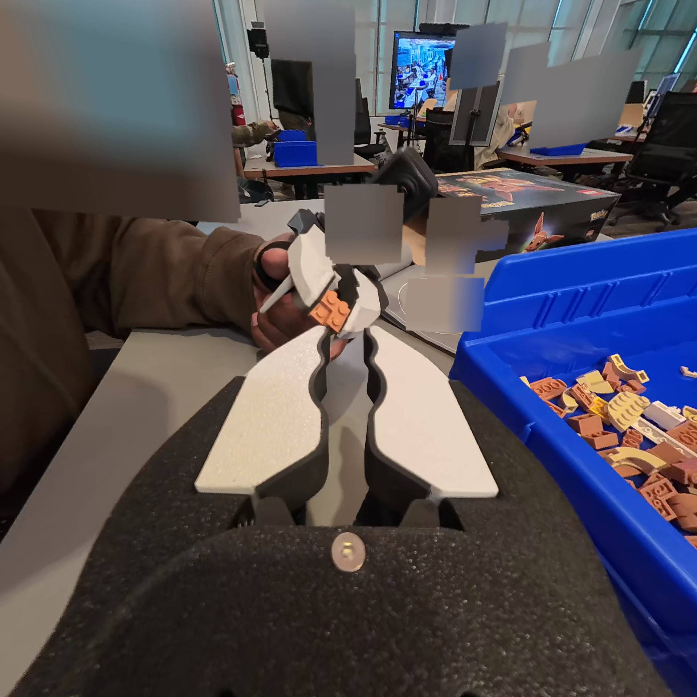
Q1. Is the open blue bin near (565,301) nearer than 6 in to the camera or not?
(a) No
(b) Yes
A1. a

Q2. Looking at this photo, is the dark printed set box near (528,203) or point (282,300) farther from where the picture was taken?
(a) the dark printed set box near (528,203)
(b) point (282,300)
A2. a

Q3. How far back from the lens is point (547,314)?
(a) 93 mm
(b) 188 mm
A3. b

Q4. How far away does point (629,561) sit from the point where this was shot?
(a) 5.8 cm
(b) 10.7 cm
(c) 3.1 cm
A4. b

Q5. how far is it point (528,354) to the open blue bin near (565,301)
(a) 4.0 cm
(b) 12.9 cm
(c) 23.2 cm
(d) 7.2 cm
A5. a

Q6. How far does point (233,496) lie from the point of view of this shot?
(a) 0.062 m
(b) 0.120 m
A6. a

